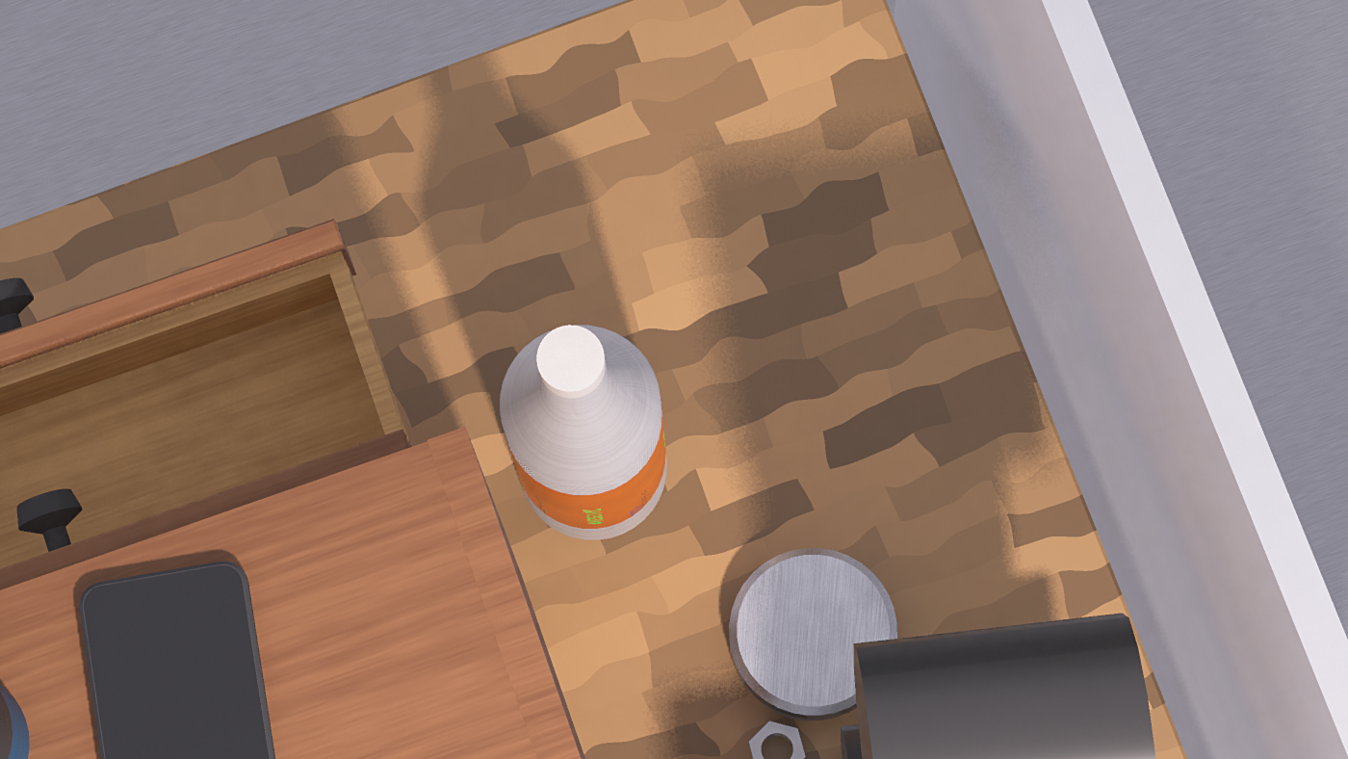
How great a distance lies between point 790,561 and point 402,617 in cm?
45.1

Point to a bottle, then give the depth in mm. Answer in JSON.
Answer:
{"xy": [585, 431], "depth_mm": 1879}

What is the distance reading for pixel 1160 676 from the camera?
2.34 metres

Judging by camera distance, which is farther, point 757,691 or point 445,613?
point 757,691

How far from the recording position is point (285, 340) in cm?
183.6

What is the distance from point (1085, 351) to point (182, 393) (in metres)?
0.56

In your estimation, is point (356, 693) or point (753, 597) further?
point (753, 597)

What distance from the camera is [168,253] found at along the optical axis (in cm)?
212.9

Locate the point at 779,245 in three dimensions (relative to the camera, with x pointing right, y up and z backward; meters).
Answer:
(0.055, 0.070, -2.126)

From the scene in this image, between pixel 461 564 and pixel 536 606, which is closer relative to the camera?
pixel 461 564

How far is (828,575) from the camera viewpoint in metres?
2.06

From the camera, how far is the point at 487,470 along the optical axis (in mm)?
2106

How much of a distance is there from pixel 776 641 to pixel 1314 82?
34.64 inches

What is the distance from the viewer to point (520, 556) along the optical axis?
209.8 cm

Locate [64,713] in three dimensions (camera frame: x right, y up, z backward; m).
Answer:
(-0.244, -0.134, -1.636)

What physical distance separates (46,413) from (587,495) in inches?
10.70

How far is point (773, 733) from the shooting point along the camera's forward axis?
2.07m

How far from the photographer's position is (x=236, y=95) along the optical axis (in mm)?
2780
